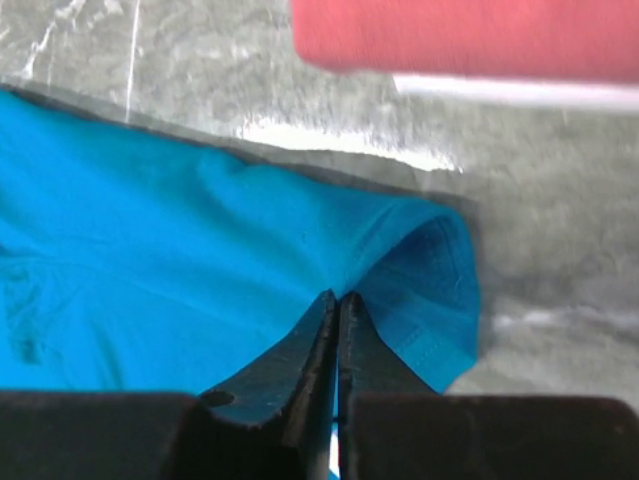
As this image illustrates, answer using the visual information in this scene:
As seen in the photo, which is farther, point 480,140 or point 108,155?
point 108,155

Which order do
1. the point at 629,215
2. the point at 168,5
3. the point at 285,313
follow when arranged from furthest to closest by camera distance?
1. the point at 285,313
2. the point at 168,5
3. the point at 629,215

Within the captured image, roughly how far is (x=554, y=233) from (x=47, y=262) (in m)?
0.254

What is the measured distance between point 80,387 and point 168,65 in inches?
8.71

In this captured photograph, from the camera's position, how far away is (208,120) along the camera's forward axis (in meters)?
0.189

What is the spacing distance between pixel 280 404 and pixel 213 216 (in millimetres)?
136

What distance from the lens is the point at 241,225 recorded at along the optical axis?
0.194 meters

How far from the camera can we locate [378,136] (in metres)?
0.155

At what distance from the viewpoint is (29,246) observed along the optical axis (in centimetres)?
28.5

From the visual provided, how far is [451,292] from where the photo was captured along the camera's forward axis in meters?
0.158

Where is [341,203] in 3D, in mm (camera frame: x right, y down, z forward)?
(7, -12, 165)

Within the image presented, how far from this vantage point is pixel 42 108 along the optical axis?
0.775 ft

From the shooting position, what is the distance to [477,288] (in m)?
0.156

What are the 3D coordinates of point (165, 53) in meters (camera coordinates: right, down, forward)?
(-0.055, -0.066, 0.187)

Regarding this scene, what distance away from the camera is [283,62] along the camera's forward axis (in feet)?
0.534

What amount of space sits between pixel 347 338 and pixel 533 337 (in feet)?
0.254

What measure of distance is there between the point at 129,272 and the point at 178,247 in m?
0.044

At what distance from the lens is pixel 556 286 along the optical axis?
0.143 metres

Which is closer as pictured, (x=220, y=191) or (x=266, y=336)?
(x=220, y=191)

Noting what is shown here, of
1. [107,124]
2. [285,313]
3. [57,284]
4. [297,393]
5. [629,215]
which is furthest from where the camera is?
[57,284]

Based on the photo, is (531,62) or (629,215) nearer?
(531,62)

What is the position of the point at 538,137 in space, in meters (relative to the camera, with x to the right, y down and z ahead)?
(0.057, -0.027, 0.130)

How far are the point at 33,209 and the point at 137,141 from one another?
9.7 cm
